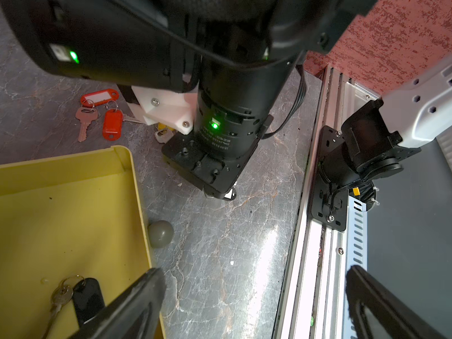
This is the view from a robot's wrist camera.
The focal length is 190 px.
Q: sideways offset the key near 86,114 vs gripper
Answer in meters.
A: 0.240 meters left.
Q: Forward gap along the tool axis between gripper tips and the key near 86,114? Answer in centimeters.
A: 21.2 centimeters.
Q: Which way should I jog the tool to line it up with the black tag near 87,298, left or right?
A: Left.
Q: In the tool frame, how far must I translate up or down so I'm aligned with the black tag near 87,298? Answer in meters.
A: 0.113 meters down.
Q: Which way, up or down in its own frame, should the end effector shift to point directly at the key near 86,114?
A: Up.
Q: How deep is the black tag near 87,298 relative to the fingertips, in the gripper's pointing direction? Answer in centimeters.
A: 5.6 centimeters.
